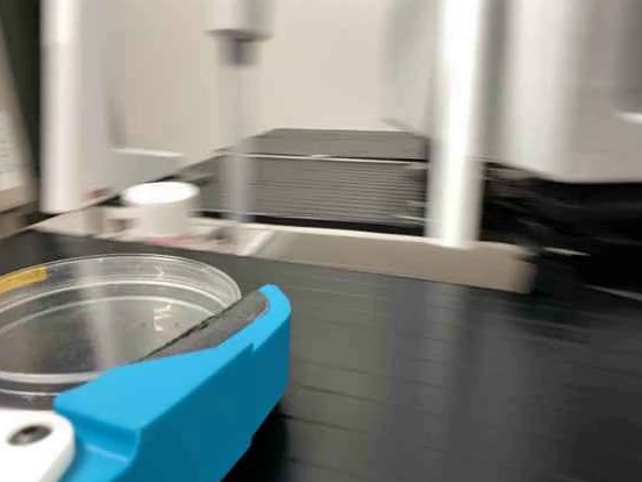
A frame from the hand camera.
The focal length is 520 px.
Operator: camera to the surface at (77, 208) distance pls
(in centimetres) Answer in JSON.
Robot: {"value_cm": 40.8}
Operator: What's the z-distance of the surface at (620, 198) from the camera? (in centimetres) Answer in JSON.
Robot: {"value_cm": 26.1}
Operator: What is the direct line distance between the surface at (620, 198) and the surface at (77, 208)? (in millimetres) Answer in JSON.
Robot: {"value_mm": 367}
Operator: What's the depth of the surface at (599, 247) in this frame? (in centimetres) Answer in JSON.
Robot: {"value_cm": 28.2}
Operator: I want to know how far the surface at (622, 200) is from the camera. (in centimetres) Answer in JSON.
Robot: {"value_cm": 26.1}
